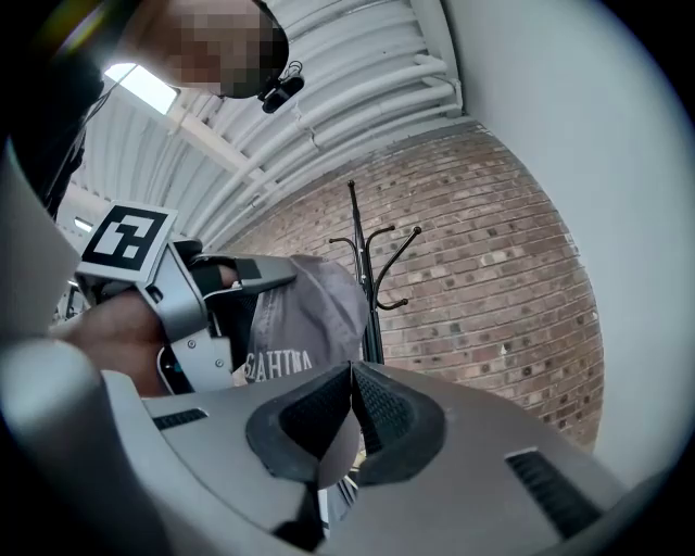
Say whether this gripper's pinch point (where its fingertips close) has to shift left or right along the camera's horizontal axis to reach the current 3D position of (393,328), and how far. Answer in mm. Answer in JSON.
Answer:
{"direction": "right", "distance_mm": 193}

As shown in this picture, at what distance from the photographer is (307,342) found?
0.473ft

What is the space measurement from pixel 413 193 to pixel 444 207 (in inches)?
7.76

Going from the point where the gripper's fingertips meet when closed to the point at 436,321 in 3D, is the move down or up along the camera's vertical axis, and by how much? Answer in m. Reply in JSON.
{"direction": "down", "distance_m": 0.120}

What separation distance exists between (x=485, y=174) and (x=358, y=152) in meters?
0.922

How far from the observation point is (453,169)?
0.742 meters

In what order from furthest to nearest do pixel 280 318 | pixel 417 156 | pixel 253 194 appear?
1. pixel 253 194
2. pixel 417 156
3. pixel 280 318

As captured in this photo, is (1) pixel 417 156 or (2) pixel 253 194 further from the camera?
(2) pixel 253 194

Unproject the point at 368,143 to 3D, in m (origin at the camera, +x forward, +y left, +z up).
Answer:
(1.051, -0.145, 1.040)

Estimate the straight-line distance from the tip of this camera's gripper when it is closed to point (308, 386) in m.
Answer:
0.037

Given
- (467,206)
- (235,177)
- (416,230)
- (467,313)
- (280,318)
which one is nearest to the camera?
(280,318)

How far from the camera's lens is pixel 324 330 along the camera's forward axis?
154 millimetres

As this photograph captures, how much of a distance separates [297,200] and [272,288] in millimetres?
1386

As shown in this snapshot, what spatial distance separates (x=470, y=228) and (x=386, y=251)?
414mm

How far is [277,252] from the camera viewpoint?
118.0 centimetres

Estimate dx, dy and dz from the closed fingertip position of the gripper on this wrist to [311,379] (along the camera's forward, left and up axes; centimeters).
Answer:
(-2.7, 1.4, -0.2)

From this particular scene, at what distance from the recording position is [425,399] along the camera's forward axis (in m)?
0.057

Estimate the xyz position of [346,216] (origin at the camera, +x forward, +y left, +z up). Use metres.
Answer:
(0.971, 0.018, 0.382)

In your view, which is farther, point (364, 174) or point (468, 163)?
point (364, 174)

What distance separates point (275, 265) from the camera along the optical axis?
0.150 metres

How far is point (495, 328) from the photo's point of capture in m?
0.489

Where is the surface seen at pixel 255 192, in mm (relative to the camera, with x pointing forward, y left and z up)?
(1261, 847, 775)

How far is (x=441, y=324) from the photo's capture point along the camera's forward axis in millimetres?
589

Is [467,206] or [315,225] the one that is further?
[315,225]

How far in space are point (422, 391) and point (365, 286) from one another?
0.401m

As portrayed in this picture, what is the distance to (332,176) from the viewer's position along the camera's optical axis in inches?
46.34

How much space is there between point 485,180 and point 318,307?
104.4 centimetres
